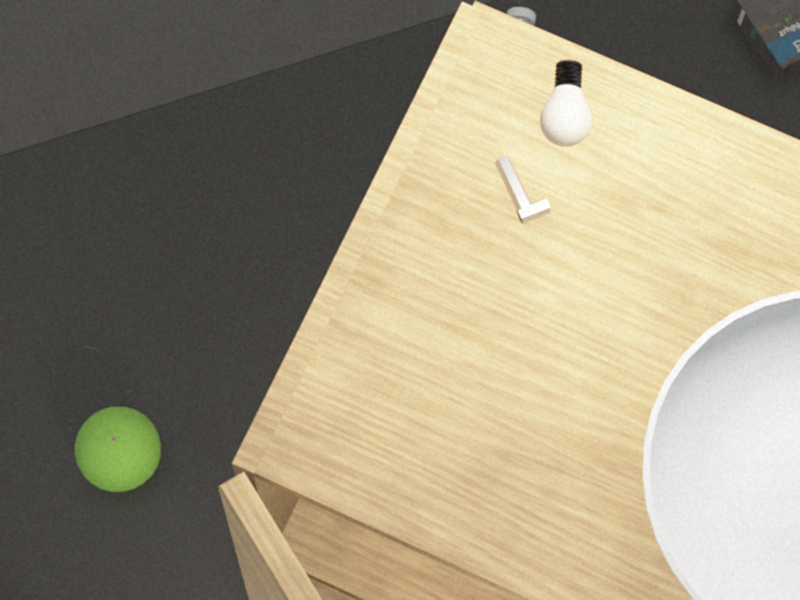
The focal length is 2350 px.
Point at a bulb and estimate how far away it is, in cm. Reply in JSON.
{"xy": [566, 107], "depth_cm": 114.6}
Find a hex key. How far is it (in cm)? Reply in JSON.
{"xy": [520, 193], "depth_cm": 115.2}
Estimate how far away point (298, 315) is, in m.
1.797
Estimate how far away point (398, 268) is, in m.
1.147
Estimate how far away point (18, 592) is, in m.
1.731
